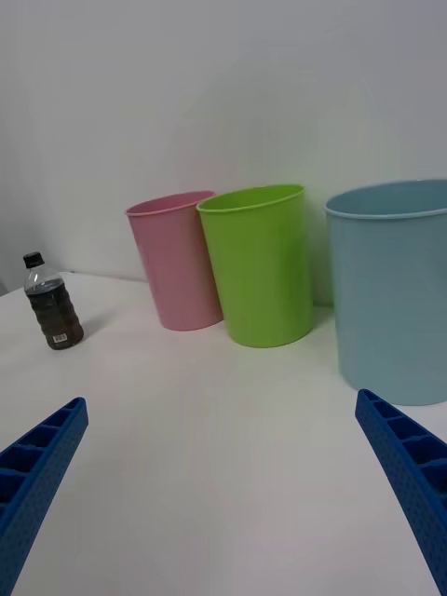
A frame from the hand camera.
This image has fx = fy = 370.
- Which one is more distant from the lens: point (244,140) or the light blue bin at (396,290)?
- Point (244,140)
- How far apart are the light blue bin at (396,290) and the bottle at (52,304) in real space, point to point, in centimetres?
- 53.6 centimetres
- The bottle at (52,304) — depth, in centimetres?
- 62.7 centimetres
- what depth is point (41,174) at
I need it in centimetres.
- 94.1 centimetres
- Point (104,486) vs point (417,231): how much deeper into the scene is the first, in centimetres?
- 8.2 centimetres
